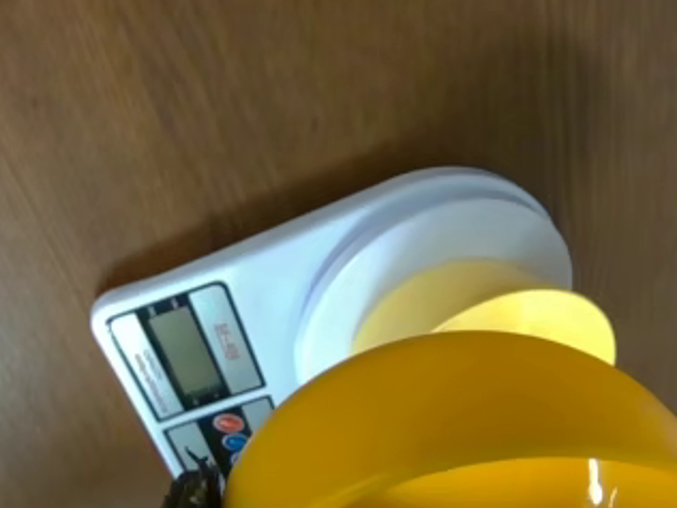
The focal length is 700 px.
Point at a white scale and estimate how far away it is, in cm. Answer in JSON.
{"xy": [221, 331], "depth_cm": 31.6}
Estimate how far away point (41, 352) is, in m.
0.320
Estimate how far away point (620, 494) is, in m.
0.107
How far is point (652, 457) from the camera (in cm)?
7.6
